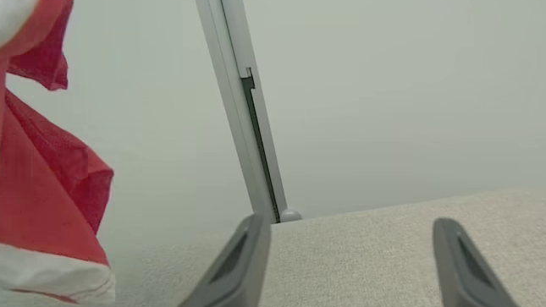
**For this image, determine the depth of the vertical metal post seen at [233, 75]. Measure in m. Format: JSON**
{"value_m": 0.698}

**Find the distance between the surface at [533, 248] and the camera. Measure in m. Format: JSON**
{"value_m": 0.305}

**At what distance from the camera does the surface at [336, 287] appear? Measure in m. Format: JSON**
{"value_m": 0.316}

**From this vantage point, how far off is the surface at [404, 11]? Measure in m. Format: JSON**
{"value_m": 0.622}

**Depth reading at the surface at [495, 157]? Measure in m. Format: JSON**
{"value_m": 0.669}

**How far apart are the vertical metal post seen at [233, 75] and the surface at [291, 175] in real space, point to point? Measure in m. Format: JSON**
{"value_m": 0.188}

